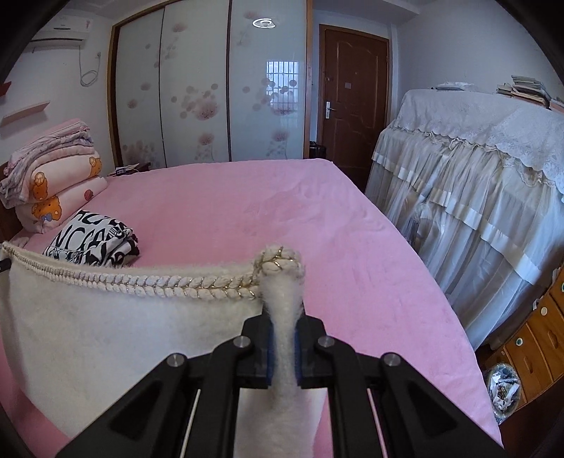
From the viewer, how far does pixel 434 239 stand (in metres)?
0.85

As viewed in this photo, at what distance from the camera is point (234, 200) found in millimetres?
756

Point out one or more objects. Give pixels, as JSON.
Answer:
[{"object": "garment", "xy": [106, 338]}]

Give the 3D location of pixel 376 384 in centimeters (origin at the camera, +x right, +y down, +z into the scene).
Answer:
(3.4, 5.2, 6.1)

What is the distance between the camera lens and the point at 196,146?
184.5cm

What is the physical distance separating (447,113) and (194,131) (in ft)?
6.81

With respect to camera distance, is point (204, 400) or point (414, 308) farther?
point (414, 308)

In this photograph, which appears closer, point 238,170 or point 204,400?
point 204,400

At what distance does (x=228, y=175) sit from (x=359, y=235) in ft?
2.49

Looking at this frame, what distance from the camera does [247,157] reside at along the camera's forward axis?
193.9 centimetres

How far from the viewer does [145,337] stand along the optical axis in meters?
0.13

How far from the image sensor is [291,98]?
1.63 metres

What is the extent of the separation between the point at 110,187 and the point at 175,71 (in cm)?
131.5

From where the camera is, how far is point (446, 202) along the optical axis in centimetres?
75.6

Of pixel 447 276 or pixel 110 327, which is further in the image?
pixel 447 276

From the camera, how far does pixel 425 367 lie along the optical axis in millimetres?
242

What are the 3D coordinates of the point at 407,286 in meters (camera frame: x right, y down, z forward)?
(0.257, 0.090, 0.386)

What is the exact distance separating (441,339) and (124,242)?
0.72 metres
